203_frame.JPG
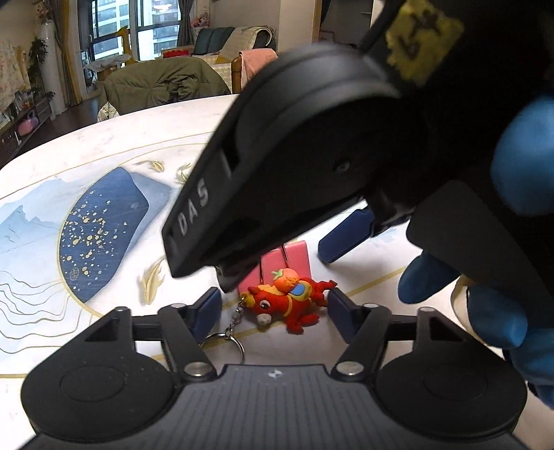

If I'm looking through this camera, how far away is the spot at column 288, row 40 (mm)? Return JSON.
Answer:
{"estimate_mm": 1627}
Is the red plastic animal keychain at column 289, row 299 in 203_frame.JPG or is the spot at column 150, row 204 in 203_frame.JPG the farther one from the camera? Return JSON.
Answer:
{"estimate": "spot at column 150, row 204 in 203_frame.JPG"}
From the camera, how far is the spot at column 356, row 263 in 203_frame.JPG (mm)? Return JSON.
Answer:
{"estimate_mm": 192}
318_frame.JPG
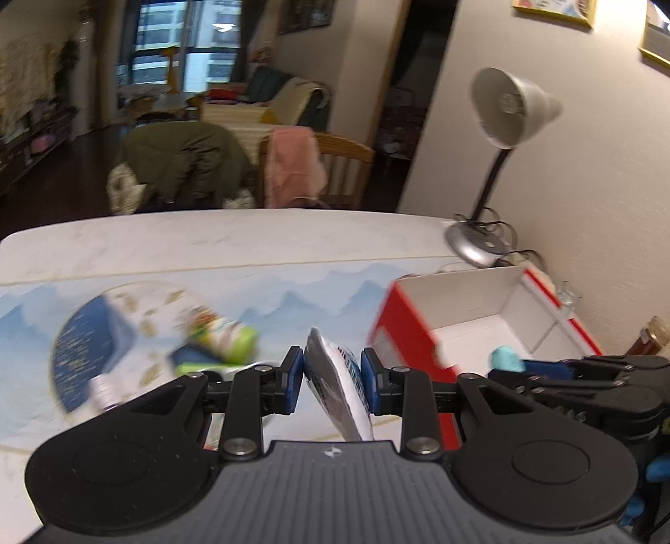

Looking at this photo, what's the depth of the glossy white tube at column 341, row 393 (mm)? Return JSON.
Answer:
{"estimate_mm": 118}
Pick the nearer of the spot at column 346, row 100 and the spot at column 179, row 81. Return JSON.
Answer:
{"estimate": "spot at column 346, row 100"}
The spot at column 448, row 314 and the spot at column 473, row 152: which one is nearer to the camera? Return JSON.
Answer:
{"estimate": "spot at column 448, row 314"}
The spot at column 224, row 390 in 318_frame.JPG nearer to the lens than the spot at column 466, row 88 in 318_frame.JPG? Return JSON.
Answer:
{"estimate": true}
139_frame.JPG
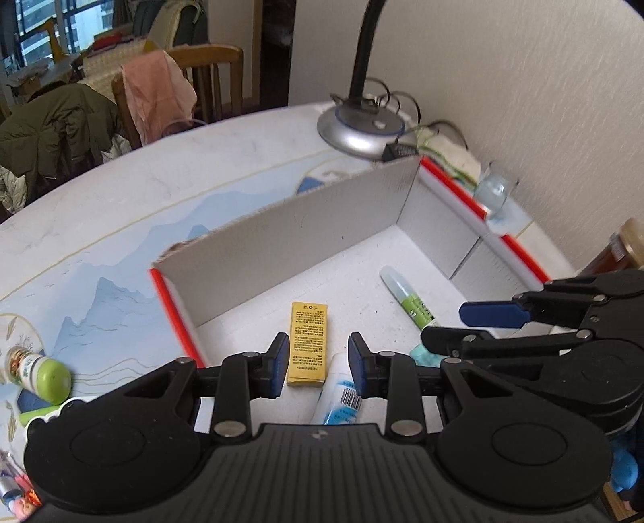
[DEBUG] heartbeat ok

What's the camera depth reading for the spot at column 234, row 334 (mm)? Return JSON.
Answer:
{"estimate_mm": 272}
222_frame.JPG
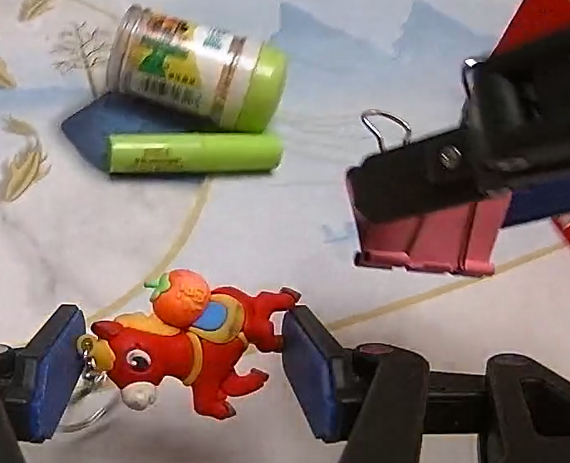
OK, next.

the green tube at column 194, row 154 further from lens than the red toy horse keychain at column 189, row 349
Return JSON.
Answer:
{"estimate": true}
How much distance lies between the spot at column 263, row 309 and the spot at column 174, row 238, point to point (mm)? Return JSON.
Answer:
{"estimate_mm": 119}
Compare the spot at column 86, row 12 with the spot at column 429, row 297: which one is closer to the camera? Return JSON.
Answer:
{"estimate": "spot at column 429, row 297"}
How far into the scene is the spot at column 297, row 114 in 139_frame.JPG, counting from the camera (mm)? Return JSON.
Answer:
{"estimate_mm": 520}
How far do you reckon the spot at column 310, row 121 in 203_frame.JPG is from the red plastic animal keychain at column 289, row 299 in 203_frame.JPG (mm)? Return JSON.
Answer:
{"estimate_mm": 123}
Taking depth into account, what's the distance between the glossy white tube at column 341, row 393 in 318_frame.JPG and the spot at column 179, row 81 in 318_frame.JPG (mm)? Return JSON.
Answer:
{"estimate_mm": 4943}
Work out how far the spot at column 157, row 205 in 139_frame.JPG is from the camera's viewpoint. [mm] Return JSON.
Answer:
{"estimate_mm": 356}
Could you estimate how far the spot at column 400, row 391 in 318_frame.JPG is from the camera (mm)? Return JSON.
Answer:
{"estimate_mm": 101}
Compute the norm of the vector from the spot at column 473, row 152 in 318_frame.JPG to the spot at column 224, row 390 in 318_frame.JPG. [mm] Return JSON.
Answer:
{"estimate_mm": 1055}
